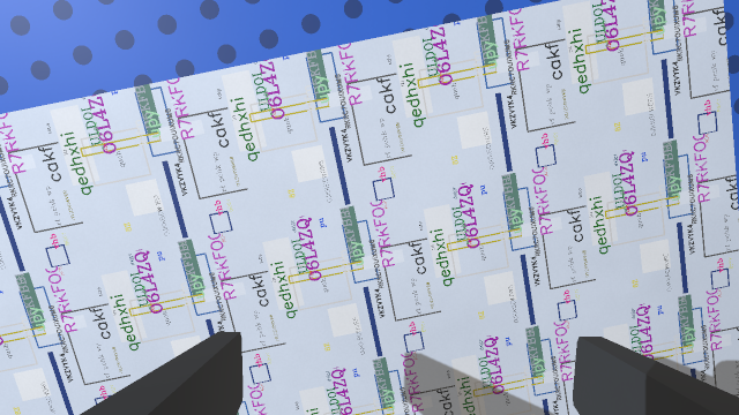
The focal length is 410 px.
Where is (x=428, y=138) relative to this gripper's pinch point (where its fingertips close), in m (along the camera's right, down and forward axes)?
(0.011, -0.063, 0.043)

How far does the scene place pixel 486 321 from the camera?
0.15 meters

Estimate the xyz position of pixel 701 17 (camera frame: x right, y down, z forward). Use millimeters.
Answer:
(114, -65, 139)

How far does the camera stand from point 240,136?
0.459ft

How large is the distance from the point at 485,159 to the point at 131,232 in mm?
128

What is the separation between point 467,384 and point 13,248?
171 millimetres

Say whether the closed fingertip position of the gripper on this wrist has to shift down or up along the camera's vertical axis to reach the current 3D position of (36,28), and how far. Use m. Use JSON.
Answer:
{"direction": "up", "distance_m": 0.098}

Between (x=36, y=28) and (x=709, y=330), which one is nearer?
(x=36, y=28)

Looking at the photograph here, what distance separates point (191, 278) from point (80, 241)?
4.0cm

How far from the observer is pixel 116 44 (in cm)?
13.5

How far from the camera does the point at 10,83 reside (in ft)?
0.44

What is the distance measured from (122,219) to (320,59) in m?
0.09

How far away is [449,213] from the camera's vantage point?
14.6 centimetres

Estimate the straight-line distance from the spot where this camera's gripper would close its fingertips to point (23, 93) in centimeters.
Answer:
15.2

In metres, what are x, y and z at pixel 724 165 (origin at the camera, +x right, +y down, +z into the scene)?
(0.128, -0.015, 0.147)

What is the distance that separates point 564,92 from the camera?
0.464 ft

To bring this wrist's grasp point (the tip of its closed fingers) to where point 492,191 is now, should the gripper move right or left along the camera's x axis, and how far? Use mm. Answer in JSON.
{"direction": "right", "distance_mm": 35}

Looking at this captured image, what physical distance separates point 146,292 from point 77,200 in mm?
39

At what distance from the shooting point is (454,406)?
0.16 meters

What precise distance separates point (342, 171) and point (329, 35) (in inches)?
1.80

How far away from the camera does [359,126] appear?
0.462ft

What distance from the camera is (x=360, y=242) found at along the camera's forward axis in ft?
0.48

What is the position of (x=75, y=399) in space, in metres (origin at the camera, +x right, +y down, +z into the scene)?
(-0.109, 0.072, 0.151)
